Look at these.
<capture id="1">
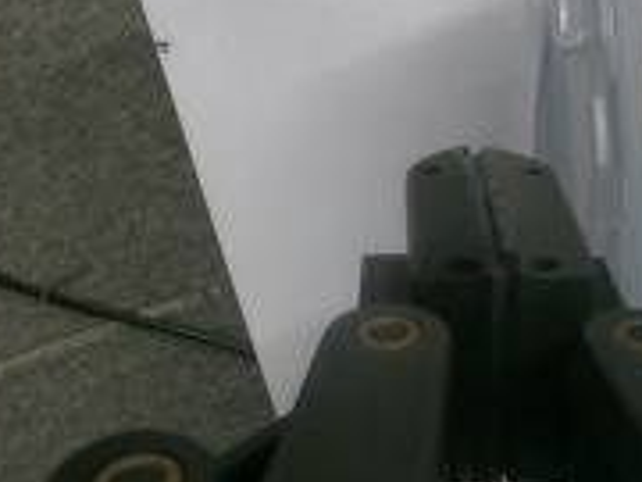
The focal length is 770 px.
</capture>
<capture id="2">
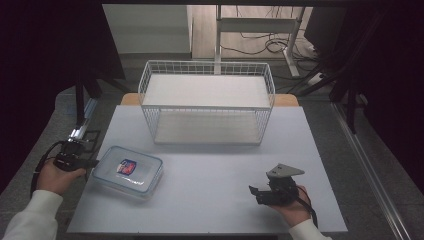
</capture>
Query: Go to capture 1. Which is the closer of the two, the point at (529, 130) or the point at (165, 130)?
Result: point at (529, 130)
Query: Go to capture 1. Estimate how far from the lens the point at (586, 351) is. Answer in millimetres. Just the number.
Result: 74
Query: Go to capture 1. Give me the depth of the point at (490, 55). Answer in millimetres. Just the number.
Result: 146
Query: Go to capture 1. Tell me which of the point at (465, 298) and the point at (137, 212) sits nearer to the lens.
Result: point at (465, 298)
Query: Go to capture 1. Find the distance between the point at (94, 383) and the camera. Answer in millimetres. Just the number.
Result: 921
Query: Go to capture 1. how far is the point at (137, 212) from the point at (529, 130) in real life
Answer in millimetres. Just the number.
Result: 825
